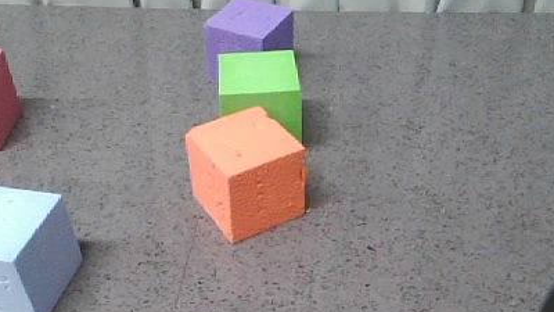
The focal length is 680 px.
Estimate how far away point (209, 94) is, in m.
0.616
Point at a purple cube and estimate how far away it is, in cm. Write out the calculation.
Pixel: (249, 24)
Opposite edges: (206, 47), (292, 11)
Apparent span = √((292 - 206)² + (47 - 11)²) = 93 px
Physical span ≈ 8.2 cm
Distance = focal length × physical span / apparent span = 680 × 8.2 / 93 = 60.0 cm
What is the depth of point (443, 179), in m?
0.518
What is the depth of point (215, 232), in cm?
48.1
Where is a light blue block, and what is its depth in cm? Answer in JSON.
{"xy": [4, 255], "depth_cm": 38.7}
